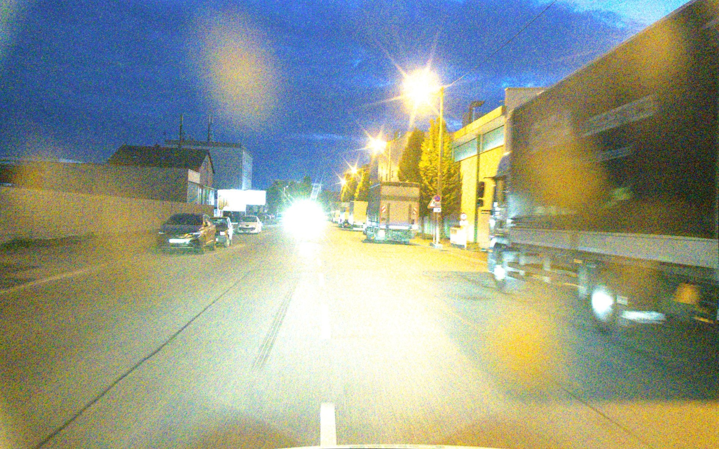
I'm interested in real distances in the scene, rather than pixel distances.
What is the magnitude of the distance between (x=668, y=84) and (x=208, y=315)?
708cm

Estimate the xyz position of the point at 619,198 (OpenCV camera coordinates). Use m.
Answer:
(3.37, -0.29, 8.03)

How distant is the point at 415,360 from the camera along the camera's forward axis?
6732 mm

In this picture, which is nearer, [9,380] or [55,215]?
[9,380]

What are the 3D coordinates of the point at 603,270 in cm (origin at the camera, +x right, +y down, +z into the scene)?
(344, 69, 873)

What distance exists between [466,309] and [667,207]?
195 inches

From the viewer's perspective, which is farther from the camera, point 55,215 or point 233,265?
point 55,215

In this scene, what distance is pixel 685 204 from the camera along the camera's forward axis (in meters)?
6.44

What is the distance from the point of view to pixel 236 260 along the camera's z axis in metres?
20.7

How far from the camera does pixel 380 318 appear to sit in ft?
30.8

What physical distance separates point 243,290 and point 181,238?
11215mm

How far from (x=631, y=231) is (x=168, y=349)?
5936 millimetres

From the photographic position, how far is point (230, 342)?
7.51m

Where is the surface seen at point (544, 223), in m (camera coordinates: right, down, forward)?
(3.23, 0.05, 10.91)

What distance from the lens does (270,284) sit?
1408 cm

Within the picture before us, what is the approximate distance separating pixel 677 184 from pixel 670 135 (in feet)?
2.99

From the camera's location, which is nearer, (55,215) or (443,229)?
(55,215)

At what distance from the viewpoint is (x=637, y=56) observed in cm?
779

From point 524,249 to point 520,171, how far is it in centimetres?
187

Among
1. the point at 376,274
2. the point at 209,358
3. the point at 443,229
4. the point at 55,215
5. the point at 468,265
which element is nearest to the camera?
the point at 209,358

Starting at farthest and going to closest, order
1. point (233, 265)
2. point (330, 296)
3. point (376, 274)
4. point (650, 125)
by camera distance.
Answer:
point (233, 265), point (376, 274), point (330, 296), point (650, 125)

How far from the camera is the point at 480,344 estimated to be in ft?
24.8

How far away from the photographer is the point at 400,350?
719 centimetres
